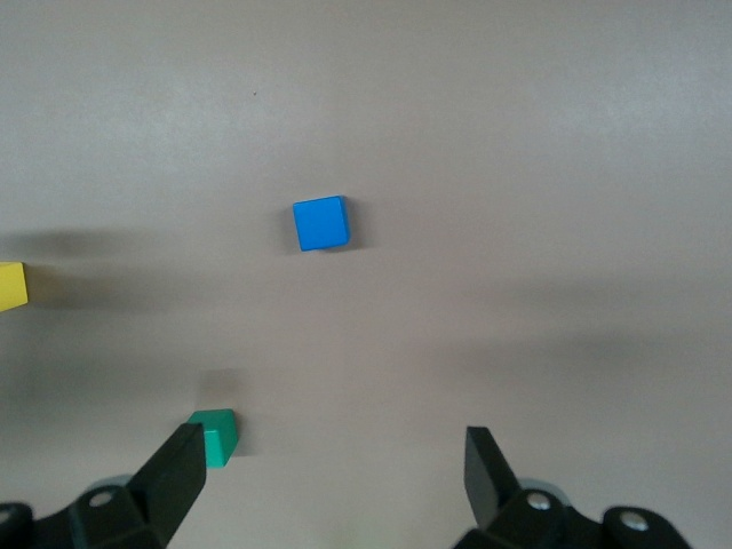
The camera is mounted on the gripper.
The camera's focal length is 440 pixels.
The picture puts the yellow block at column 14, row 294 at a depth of 506 millimeters.
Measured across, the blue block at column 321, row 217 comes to 51 millimeters.
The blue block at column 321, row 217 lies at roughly 445 millimeters from the camera.
